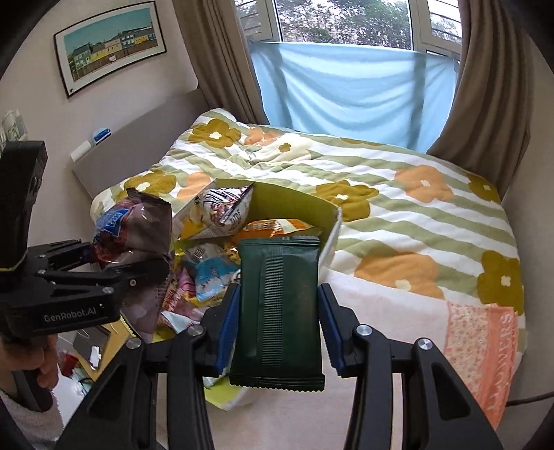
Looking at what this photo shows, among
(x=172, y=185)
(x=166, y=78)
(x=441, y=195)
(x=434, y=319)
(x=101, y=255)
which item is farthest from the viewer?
(x=166, y=78)

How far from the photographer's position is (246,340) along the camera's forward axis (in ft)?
0.34

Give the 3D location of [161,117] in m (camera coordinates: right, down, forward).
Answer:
(-0.744, -0.766, 1.061)

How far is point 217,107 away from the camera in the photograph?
132.2 cm

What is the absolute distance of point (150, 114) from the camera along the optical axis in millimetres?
999

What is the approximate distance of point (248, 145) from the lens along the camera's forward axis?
1.12 meters

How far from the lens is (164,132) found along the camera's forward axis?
1.09 meters

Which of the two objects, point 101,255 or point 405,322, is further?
point 405,322

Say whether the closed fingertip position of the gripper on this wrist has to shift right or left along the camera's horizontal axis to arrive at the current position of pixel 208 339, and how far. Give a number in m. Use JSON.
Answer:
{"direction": "left", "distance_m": 0.027}

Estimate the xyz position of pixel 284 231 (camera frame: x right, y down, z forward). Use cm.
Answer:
(1.0, -0.7, 28.4)

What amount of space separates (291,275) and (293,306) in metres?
0.02

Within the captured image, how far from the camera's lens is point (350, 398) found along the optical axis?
0.22 m

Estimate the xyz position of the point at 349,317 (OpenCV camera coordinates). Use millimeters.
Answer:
(31, 35, 83)

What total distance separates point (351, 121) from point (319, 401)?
144.8 centimetres

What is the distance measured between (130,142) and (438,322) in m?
1.49

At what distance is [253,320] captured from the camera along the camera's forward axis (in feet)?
0.35

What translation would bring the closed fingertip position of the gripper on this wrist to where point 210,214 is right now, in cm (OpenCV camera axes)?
(-9.9, -6.8, 16.9)

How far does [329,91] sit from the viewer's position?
3.627ft

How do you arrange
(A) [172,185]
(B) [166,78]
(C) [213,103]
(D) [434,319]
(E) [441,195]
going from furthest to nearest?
(C) [213,103], (B) [166,78], (A) [172,185], (E) [441,195], (D) [434,319]

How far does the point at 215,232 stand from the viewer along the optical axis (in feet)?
1.08

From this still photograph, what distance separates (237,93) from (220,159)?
61.6cm

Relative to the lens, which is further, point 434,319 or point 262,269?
point 434,319

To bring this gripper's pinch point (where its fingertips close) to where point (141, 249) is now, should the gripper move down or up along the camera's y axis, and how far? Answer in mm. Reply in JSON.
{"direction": "up", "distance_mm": 27}

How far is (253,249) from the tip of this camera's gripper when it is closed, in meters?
0.03

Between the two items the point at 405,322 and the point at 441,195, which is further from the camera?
the point at 441,195

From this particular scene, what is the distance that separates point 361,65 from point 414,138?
569mm

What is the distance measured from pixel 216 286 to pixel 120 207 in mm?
212
